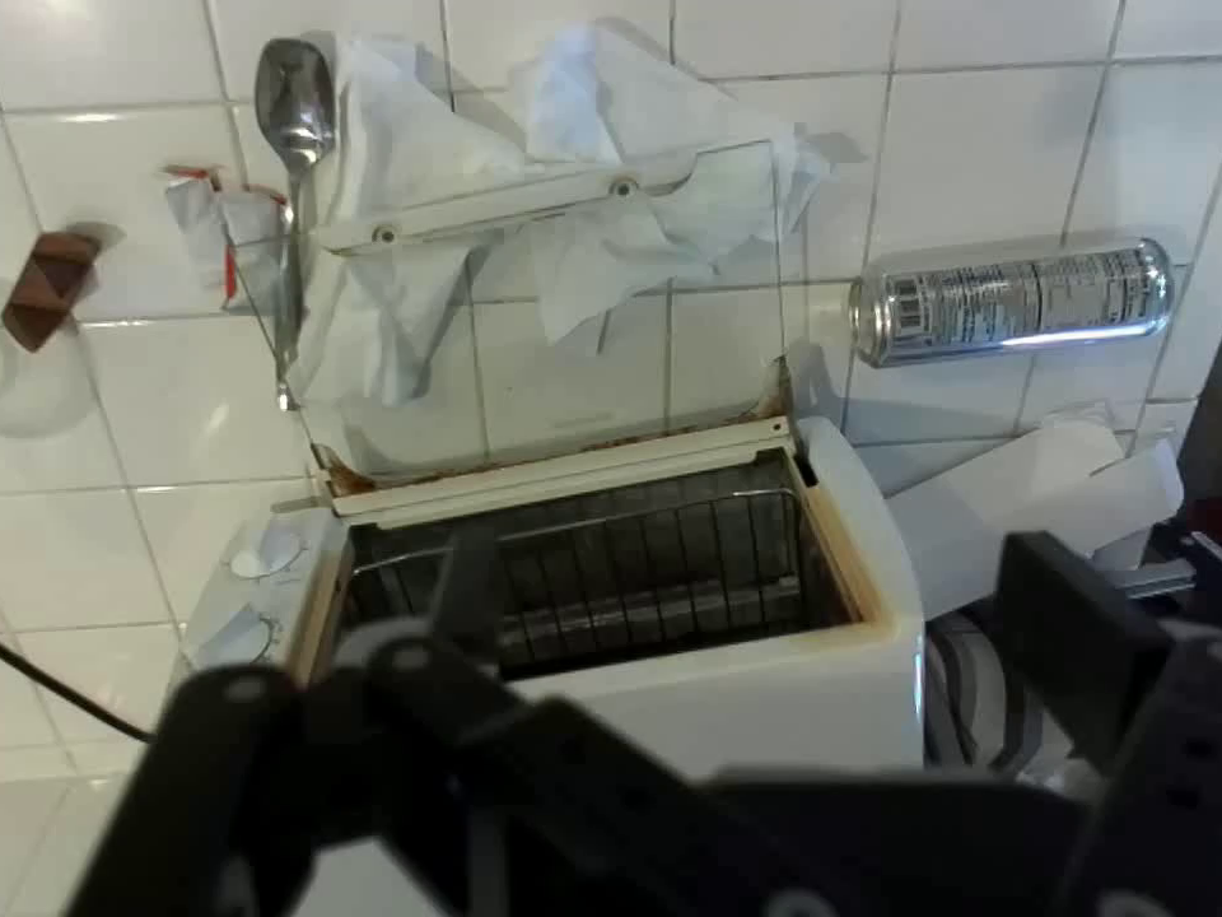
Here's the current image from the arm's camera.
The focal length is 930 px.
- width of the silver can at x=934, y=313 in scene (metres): 0.05
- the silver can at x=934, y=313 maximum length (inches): 6
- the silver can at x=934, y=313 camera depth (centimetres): 49
